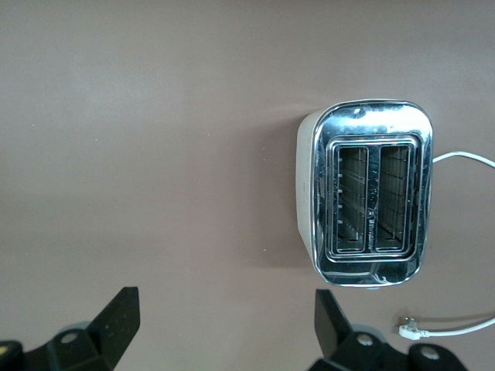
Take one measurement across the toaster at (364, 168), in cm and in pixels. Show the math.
Physical span ≈ 24.8 cm
Endpoints: (364, 100), (364, 286)
Apparent span = 286 - 100 = 186 px
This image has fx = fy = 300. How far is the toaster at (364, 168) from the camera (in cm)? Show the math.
Distance from the camera = focal length * physical span / apparent span = 300 * 24.8 / 186 = 40.0 cm
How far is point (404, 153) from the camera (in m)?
0.380
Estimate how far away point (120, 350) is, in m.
0.126
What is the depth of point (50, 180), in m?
0.573
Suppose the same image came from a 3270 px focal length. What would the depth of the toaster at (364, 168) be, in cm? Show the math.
Distance from the camera = focal length * physical span / apparent span = 3270 * 24.8 / 186 = 436.0 cm
